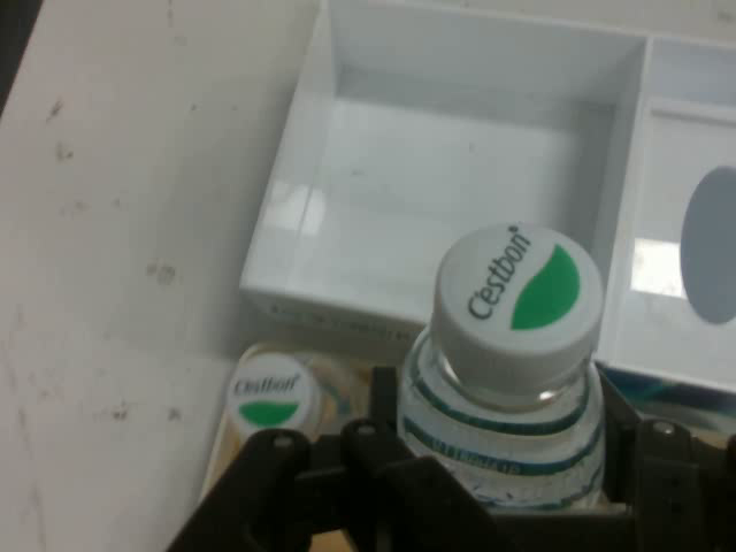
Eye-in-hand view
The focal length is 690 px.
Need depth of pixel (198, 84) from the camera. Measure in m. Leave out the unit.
0.508
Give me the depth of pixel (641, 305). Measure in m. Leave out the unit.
0.385
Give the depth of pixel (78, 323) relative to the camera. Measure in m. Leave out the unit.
0.462
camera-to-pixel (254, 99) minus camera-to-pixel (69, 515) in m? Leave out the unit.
0.074
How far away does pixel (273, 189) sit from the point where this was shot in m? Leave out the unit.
0.408
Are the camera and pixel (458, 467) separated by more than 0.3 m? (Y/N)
N
